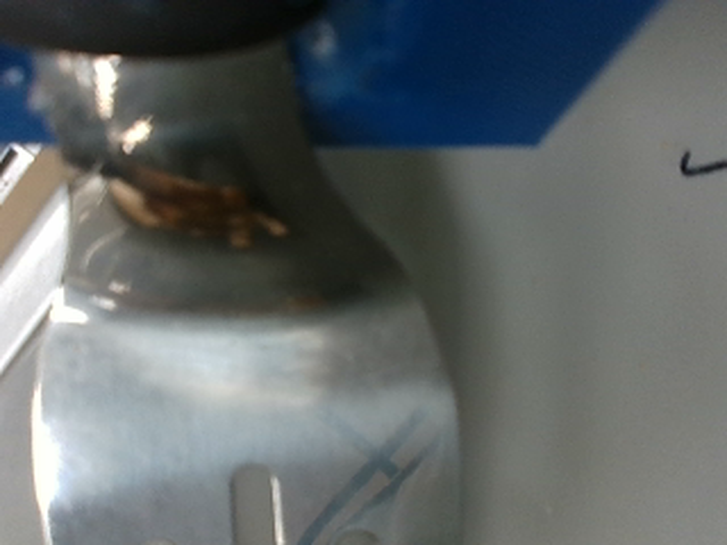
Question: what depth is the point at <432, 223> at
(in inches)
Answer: 4.1 inches

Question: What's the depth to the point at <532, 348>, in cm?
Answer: 11.3 centimetres

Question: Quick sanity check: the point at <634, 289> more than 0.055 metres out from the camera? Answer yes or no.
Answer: yes

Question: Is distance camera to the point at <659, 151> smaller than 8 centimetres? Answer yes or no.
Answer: no

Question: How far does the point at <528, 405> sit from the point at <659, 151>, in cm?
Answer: 4.5 centimetres

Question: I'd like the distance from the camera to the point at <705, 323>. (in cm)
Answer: 11.6 centimetres

